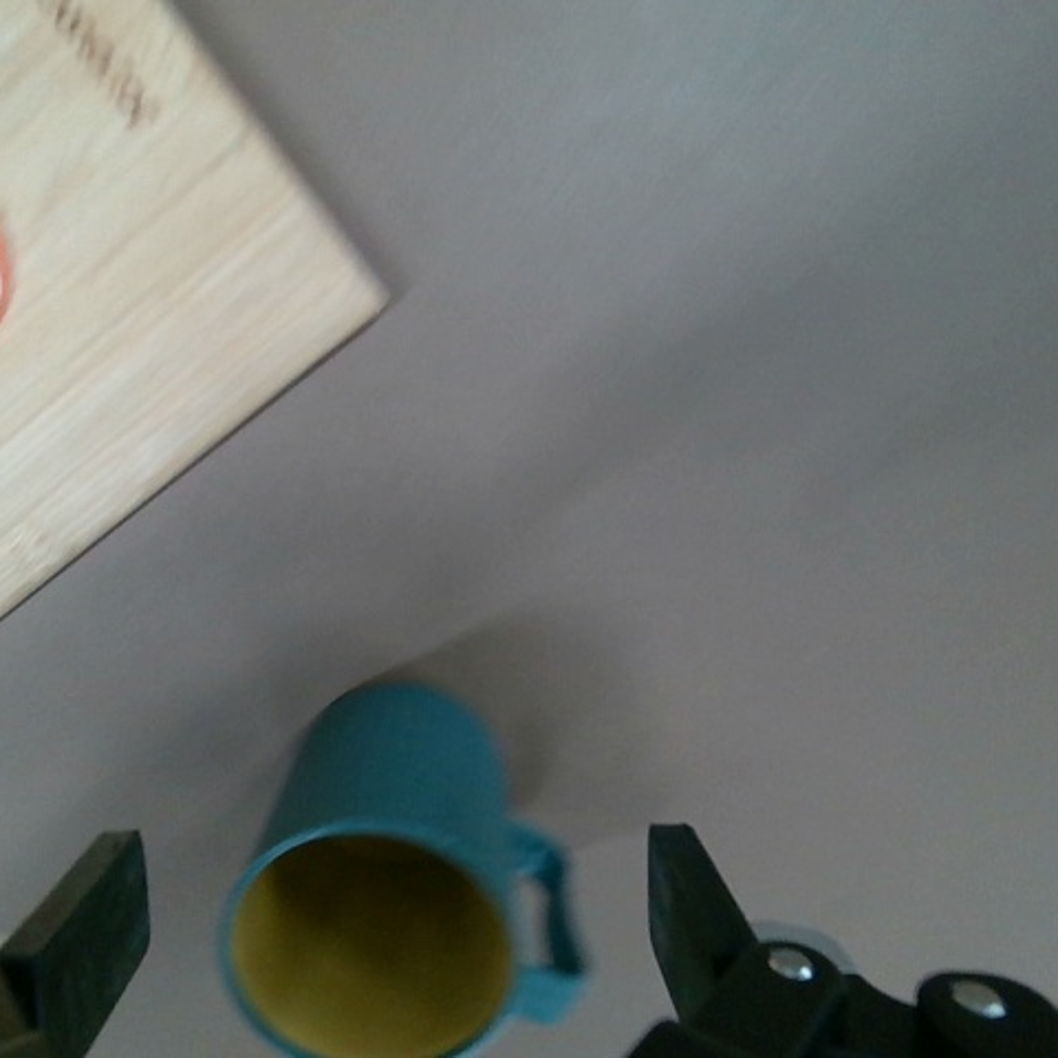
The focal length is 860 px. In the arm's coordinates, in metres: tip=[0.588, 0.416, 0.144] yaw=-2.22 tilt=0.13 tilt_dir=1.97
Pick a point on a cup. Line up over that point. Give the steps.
Cup: pixel (333, 981)
Going straight down, the gripper lands at: (446, 607)
Offset right in the image ≈ -0.029 m
Offset up in the image ≈ -0.087 m
Image right, in the arm's axes = (cos(yaw), sin(yaw)) = (cos(-2.22), sin(-2.22)) = (-0.605, -0.797)
Image up, in the arm's axes = (-sin(yaw), cos(yaw)) = (0.797, -0.605)
Move = offset right × image right + offset up × image up = -0.029 × (-0.605, -0.797) + (-0.087) × (0.797, -0.605) = (-0.052, 0.076) m
New position = tip + move = (0.588, 0.416) + (-0.052, 0.076) = (0.536, 0.492) m
Length of the move = √((-0.052)² + 0.076²) = 0.092 m
Lined up before the move (within 0.02 m)? 0.092 ≥ 0.02, so no
